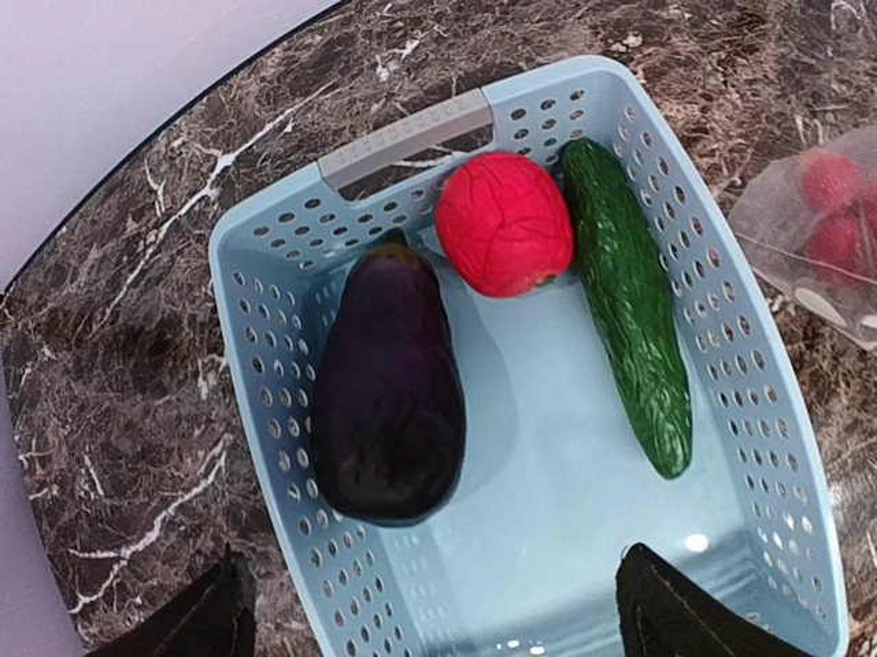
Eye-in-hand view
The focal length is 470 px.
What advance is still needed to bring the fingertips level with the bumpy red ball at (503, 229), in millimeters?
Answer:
133 millimeters
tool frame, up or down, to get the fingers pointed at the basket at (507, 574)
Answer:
Down
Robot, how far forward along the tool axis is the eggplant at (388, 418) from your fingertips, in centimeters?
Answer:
9.2 centimeters
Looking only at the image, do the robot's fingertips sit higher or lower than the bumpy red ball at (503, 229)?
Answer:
Lower
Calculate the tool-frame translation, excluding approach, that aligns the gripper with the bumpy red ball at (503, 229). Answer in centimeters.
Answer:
Right by 2.9 centimeters, up by 4.7 centimeters
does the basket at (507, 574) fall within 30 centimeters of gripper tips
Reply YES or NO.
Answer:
YES
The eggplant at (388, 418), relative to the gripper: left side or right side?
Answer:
Left
